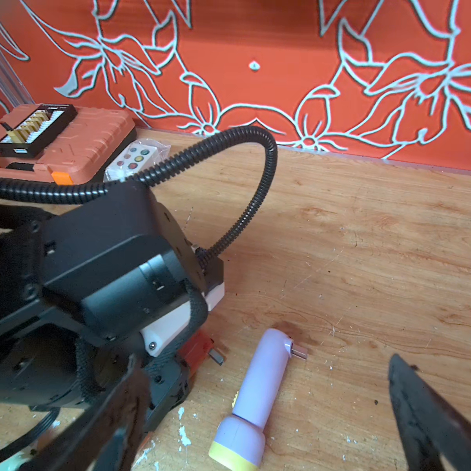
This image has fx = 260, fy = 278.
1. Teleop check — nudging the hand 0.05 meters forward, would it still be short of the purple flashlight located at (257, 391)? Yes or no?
yes
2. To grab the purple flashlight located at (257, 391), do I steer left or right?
Left, that's it.
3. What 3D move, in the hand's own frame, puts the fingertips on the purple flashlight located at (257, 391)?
It's 0.011 meters left, 0.161 meters down and 0.103 meters forward.
